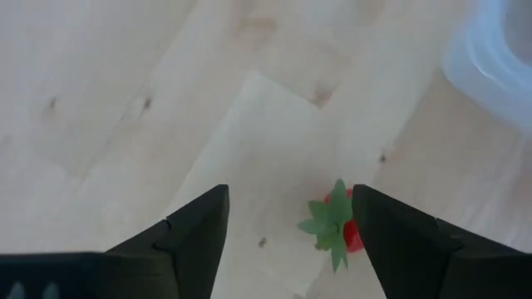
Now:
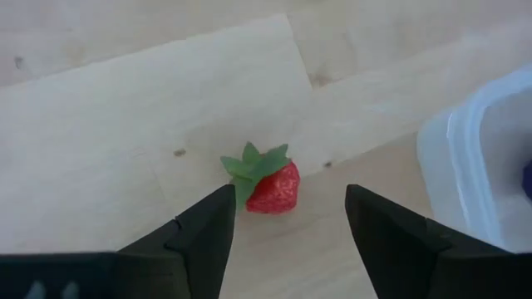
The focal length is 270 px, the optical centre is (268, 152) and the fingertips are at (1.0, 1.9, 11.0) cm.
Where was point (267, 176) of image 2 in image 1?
[348, 221]
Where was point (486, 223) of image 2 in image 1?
out of view
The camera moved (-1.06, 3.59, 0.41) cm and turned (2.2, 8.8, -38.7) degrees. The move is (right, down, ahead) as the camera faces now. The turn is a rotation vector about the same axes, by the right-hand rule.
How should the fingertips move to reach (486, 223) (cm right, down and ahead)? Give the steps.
Match in image 1: out of view, so can't triangulate
Depth ≈ 13.2 cm
Right of the camera ≈ 10.9 cm
Down from the camera ≈ 3.5 cm
Offset = (right, down, depth) − fingertips = (10.9, 3.5, 13.2) − (1.0, 1.9, 11.0) = (9.9, 1.6, 2.2) cm
Between the fingers? no
